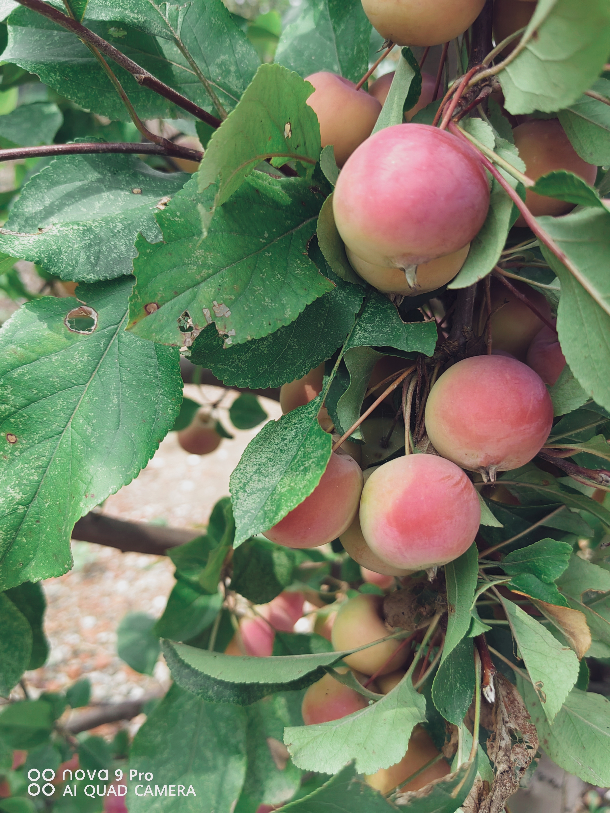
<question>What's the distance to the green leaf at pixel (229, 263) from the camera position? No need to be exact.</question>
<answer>20 centimetres.</answer>
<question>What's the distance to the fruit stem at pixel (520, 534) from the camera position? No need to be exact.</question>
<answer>25 centimetres.</answer>
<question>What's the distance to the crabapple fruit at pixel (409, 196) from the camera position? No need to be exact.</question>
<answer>18 centimetres.</answer>
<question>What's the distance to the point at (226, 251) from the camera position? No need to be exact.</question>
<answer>20 centimetres.</answer>
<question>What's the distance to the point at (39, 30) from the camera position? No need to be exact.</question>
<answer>25 centimetres.</answer>
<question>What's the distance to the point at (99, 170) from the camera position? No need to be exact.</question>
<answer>25 centimetres.</answer>
